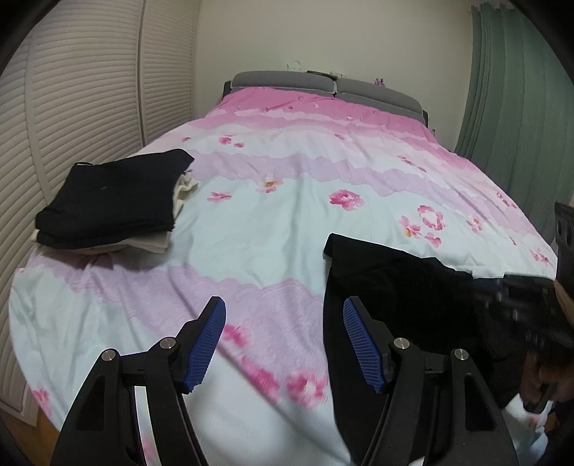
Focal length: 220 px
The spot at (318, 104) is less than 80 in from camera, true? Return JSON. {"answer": true}
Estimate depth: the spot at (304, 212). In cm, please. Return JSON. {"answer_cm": 36.8}
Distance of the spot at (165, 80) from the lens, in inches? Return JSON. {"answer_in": 48.2}
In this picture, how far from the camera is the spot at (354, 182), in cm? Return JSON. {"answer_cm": 46.2}
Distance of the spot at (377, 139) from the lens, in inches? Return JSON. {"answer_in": 31.1}
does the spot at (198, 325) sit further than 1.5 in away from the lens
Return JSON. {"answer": true}
